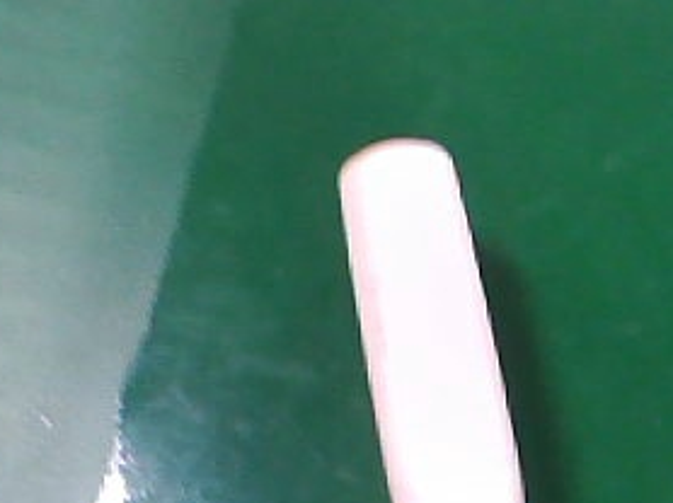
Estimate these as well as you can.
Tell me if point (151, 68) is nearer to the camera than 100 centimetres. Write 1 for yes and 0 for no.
1

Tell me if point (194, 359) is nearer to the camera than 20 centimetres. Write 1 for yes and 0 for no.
0

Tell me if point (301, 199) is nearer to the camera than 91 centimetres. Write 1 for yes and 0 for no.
1

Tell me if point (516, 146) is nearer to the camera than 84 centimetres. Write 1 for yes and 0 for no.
1

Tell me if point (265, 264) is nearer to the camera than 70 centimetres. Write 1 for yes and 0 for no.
1

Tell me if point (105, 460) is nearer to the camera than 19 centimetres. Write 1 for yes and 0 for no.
0

